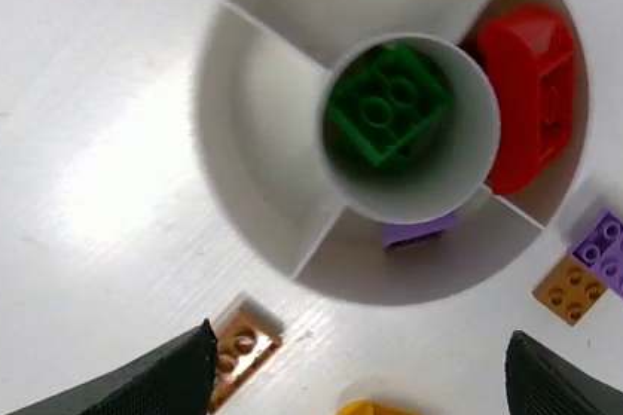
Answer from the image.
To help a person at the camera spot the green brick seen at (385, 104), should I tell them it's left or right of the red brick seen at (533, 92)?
Left.

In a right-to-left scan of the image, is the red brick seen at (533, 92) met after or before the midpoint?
Before.

